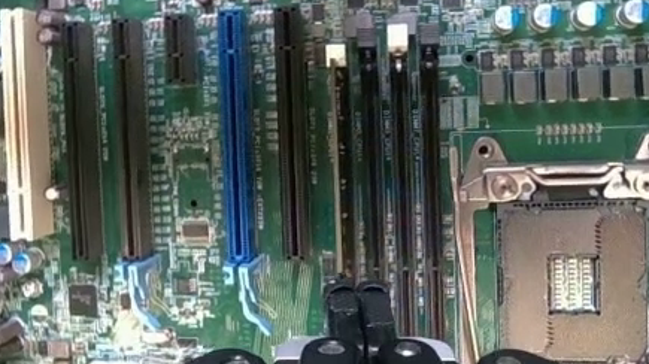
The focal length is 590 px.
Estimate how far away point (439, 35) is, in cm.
20.7
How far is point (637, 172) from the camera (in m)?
0.194
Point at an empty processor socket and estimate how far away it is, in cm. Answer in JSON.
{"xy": [571, 279], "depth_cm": 20.2}
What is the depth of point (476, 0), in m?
0.205
